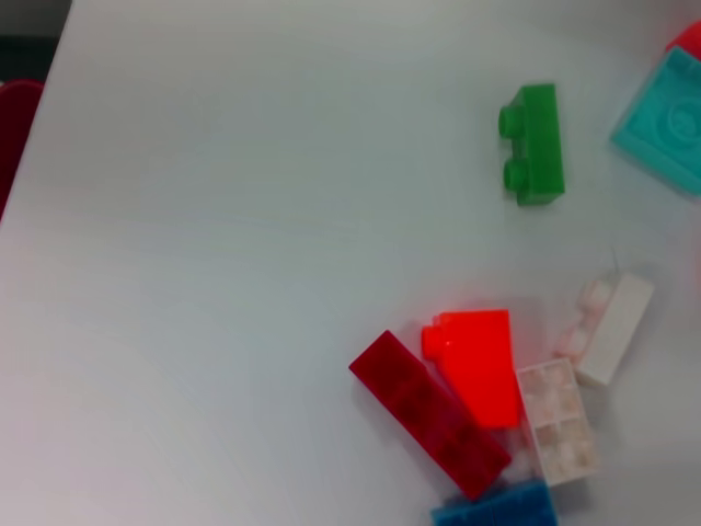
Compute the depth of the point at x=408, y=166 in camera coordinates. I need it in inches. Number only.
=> 7.8
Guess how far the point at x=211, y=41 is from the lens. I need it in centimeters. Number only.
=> 20.0
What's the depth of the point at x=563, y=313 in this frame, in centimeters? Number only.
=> 19.4
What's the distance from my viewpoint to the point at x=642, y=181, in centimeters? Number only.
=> 20.0
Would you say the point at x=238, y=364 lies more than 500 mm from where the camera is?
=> Nope.
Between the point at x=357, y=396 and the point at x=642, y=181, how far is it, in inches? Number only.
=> 4.2
